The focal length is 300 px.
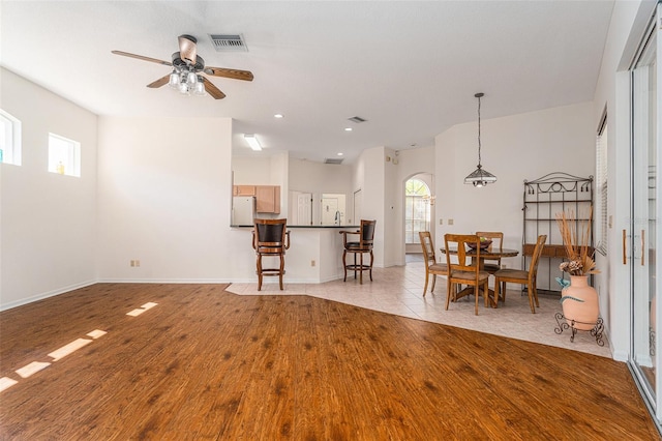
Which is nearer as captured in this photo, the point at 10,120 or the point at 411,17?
the point at 411,17

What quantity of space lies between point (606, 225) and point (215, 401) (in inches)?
146

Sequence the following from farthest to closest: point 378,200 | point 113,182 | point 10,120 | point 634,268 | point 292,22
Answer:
1. point 378,200
2. point 113,182
3. point 10,120
4. point 292,22
5. point 634,268

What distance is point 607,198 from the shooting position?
2822 mm

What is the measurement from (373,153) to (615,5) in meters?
5.14

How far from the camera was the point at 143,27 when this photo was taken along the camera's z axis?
281 cm

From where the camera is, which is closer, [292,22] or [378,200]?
[292,22]

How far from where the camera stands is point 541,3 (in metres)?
2.50

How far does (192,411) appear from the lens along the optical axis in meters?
1.71

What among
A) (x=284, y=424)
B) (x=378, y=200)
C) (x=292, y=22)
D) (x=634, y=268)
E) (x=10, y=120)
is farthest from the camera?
(x=378, y=200)

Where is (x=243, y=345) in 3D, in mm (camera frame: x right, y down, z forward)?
(-770, 1098, 2684)

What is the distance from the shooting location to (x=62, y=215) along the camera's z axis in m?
4.51

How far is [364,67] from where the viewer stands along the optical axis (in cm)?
353

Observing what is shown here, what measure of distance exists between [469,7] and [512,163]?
3.26 metres

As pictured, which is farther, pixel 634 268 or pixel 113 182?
pixel 113 182

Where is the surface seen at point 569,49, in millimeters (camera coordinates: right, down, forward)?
(2475, -1777, 3162)

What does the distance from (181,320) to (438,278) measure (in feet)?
14.7

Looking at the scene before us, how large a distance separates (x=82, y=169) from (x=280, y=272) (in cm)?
360

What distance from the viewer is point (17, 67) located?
359 centimetres

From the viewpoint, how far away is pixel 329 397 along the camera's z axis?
1872mm

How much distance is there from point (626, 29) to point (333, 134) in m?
4.62

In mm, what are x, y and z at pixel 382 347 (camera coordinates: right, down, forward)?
(445, 1101, 2646)

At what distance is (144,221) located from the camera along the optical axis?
529 centimetres
